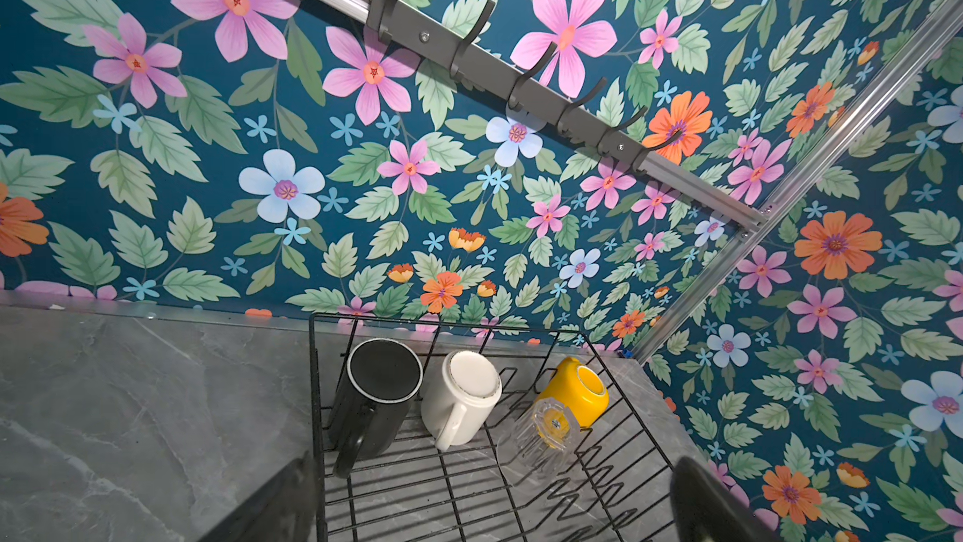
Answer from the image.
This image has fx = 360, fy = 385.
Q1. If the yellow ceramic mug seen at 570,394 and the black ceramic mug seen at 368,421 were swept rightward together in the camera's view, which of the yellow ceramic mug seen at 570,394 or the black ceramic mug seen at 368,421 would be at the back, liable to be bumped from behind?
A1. the black ceramic mug

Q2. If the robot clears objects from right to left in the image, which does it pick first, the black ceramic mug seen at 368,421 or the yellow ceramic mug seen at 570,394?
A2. the yellow ceramic mug

